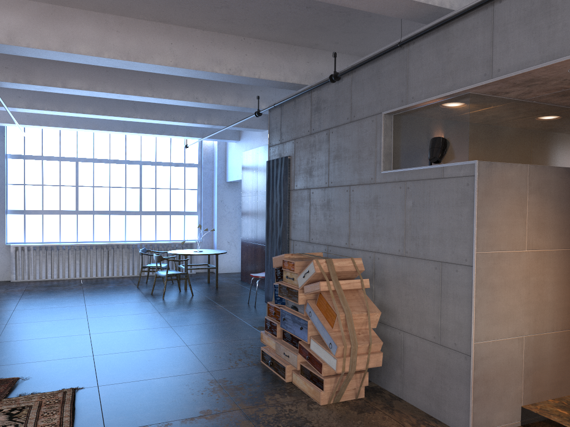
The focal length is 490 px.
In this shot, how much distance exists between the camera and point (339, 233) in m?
5.66

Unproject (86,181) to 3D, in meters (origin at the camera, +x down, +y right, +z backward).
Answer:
(-1.08, -5.53, -12.42)

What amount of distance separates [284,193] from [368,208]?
7.07 feet

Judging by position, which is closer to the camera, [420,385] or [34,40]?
[420,385]

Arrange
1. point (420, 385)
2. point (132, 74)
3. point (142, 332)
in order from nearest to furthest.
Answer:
point (420, 385) → point (142, 332) → point (132, 74)

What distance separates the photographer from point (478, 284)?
12.5 feet

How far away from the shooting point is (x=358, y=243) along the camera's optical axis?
5278 mm

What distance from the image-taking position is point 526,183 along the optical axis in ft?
13.1

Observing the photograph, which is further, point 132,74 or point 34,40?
point 132,74

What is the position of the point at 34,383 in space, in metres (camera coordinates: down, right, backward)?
(1.58, -2.69, -4.89)

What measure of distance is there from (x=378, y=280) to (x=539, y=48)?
255cm

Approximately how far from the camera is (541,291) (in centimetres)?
410

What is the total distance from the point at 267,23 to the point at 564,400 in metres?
4.99

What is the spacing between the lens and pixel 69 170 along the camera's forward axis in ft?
40.2

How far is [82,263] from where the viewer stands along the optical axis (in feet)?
39.8

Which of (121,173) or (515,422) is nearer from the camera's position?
(515,422)

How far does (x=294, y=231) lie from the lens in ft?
22.3

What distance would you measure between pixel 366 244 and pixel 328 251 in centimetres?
84

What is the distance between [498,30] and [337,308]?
2530 millimetres

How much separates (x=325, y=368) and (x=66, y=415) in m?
2.20

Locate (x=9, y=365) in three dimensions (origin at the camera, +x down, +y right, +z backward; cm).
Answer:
(156, -328, -545)

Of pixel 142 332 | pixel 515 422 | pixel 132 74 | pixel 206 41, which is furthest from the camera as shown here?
pixel 132 74

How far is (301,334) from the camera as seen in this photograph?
482cm
